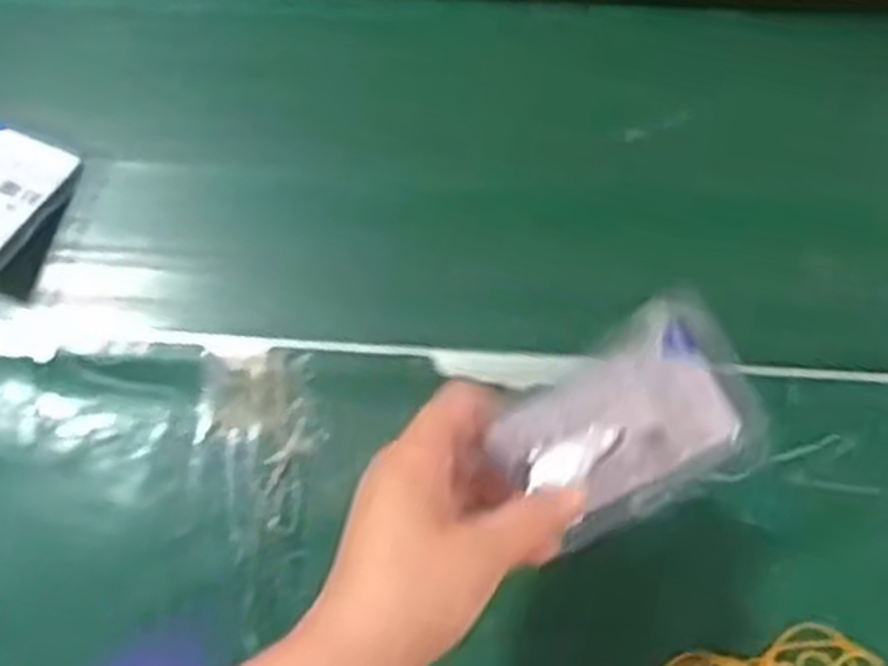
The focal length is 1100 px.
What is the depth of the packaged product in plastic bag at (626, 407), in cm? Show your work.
Endpoints: (502, 482), (716, 324)
Real size ≈ 11.1 cm
Size in the image = √((716 - 502)² + (482 - 324)²) = 266 px
Distance from the camera = focal length · real size / size in the image = 1100 · 11.1 / 266 = 45.9 cm
